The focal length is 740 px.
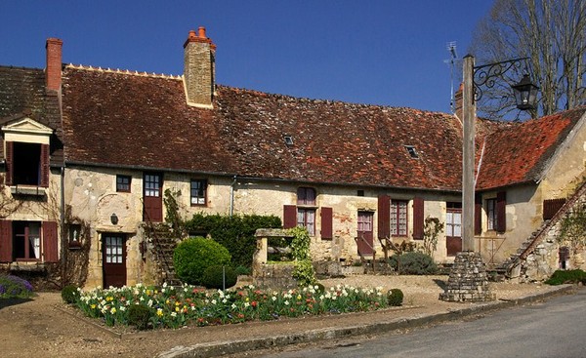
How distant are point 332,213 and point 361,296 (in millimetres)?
11300

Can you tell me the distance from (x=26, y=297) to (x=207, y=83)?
1161cm

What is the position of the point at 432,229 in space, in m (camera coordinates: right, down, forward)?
(5.37, 1.96, 28.41)

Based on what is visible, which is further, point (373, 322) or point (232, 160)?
point (232, 160)

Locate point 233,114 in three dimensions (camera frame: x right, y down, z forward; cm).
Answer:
(-221, -241, 2755)

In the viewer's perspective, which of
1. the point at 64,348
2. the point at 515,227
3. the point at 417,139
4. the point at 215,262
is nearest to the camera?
the point at 64,348

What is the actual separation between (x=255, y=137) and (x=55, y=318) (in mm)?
13776

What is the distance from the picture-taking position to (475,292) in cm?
1695

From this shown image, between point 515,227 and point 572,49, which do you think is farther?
point 572,49

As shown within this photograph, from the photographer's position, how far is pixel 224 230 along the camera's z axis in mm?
24656

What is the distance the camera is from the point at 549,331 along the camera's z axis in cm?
1206

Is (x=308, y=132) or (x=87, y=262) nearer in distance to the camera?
(x=87, y=262)

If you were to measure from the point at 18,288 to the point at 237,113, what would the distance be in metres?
11.5

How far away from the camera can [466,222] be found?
57.7ft

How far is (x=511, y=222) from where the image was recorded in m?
26.0

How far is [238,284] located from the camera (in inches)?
849

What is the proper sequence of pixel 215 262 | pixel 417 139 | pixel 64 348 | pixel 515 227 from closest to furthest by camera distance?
pixel 64 348 < pixel 215 262 < pixel 515 227 < pixel 417 139

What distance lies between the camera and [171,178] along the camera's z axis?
24203mm

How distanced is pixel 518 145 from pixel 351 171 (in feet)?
21.5

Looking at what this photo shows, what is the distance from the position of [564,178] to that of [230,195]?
11.3 meters

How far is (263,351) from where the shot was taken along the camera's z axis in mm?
11031

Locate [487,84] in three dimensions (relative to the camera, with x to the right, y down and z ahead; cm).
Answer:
(485, -236, 1831)

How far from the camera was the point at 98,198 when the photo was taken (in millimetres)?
23062
